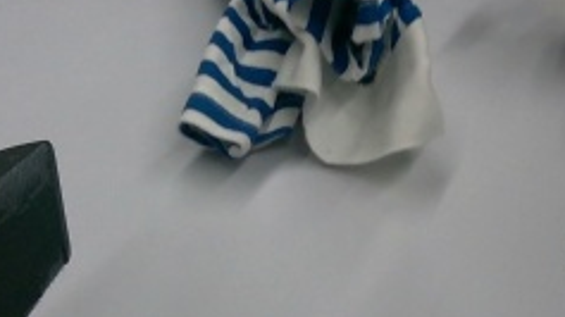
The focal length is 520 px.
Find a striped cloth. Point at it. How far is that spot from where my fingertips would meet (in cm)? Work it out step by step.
Where the fingertips would meet: pixel (330, 208), depth ≈ 11.2 cm
Striped cloth: pixel (303, 36), depth ≈ 20.5 cm
Ahead = object depth - fingertip depth = 20.5 - 11.2 = 9.3 cm
Right of the fingertips ≈ -0.2 cm
Down from the fingertips ≈ -6.3 cm
Straight-line distance = √(ahead² + right² + down²) = √(9.3² + (-0.2)² + (-6.3)²) = 11.2 cm
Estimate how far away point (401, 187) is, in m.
0.223
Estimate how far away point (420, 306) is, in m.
0.173
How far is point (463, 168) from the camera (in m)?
0.241
